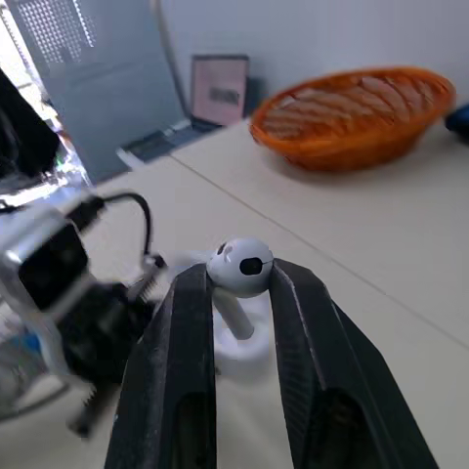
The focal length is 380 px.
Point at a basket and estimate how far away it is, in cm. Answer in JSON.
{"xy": [359, 119], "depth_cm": 61.2}
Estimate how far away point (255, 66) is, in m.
0.97
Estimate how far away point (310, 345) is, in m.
0.07
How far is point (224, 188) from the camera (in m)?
0.57
